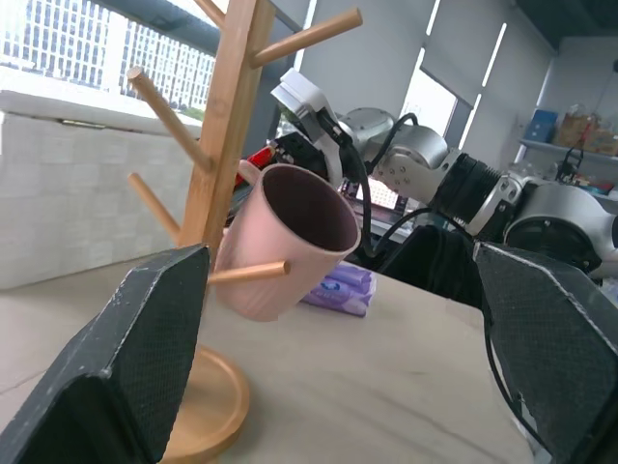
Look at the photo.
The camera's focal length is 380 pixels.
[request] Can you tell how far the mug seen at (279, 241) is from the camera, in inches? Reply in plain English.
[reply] The z-distance from the camera to the mug seen at (279, 241) is 8.9 inches.
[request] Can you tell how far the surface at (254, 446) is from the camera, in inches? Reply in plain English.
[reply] The z-distance from the camera to the surface at (254, 446) is 10.7 inches.
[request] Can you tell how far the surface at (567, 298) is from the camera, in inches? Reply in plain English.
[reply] The z-distance from the camera to the surface at (567, 298) is 2.6 inches.
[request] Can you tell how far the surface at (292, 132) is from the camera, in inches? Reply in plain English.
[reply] The z-distance from the camera to the surface at (292, 132) is 12.3 inches.
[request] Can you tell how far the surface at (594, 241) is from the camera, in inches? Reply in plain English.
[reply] The z-distance from the camera to the surface at (594, 241) is 11.8 inches.
